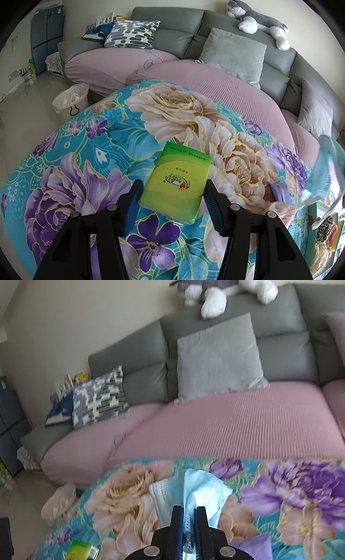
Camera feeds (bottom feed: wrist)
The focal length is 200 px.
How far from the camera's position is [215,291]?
0.918 meters

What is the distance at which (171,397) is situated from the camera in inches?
45.59

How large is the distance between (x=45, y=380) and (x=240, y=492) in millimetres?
2824

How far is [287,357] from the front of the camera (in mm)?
757

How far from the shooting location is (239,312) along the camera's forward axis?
0.860 m

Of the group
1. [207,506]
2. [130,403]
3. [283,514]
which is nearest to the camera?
[207,506]

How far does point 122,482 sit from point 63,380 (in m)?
1.787

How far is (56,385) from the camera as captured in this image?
1934mm

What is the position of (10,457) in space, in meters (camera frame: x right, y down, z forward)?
(-2.987, 0.502, 2.824)

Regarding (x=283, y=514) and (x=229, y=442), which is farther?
(x=229, y=442)

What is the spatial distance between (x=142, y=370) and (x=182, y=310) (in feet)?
1.481

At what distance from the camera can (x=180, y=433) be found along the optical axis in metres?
0.613

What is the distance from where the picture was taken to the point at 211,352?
33.16 inches

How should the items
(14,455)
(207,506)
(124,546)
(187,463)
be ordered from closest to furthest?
(207,506), (124,546), (187,463), (14,455)

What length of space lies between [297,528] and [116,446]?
2.262 feet

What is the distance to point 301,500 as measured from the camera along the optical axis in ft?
0.801

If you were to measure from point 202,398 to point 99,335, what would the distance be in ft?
4.342

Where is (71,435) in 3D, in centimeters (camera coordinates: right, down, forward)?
(-64.5, 7.4, 118.4)

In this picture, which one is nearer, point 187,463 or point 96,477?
point 187,463

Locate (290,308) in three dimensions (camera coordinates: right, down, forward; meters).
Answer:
(0.541, -0.577, 0.762)

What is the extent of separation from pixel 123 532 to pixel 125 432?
60.3cm

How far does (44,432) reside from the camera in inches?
49.21
